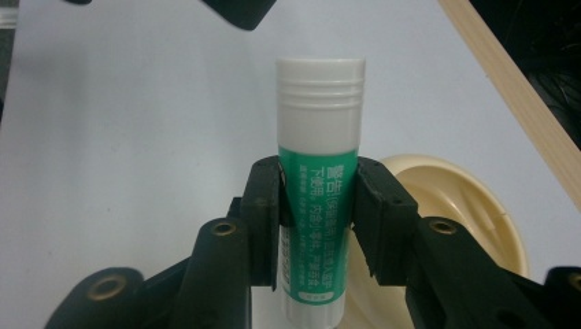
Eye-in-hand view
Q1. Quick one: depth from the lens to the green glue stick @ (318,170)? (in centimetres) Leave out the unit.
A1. 8.2

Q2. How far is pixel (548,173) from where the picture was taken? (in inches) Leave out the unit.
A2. 12.2

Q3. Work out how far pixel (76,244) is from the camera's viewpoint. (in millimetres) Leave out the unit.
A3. 198

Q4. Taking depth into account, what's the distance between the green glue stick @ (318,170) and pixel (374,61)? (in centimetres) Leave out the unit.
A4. 29.8

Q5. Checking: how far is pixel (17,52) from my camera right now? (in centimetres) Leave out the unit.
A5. 25.7

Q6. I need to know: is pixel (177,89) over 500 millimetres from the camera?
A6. No

